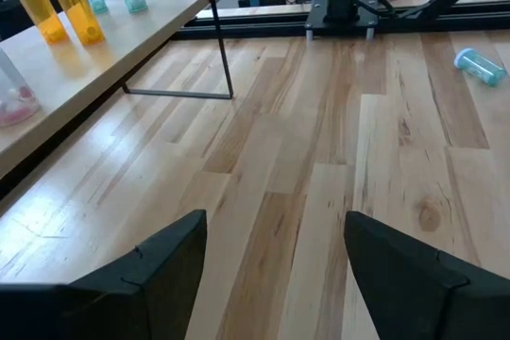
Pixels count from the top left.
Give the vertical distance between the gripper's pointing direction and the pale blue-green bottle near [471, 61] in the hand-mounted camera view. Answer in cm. up: 5.6 centimetres
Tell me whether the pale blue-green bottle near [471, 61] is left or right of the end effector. right
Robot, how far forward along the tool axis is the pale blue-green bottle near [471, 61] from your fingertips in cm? 33.9 centimetres
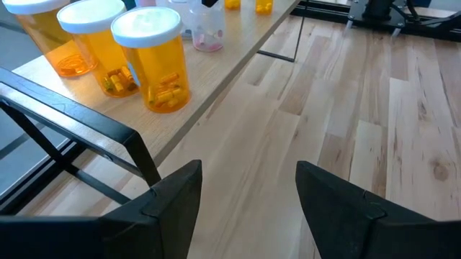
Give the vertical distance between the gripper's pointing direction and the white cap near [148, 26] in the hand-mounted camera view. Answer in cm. up: 6.8 centimetres
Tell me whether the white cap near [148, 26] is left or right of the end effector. left
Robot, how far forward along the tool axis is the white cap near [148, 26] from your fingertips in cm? 6.1 centimetres
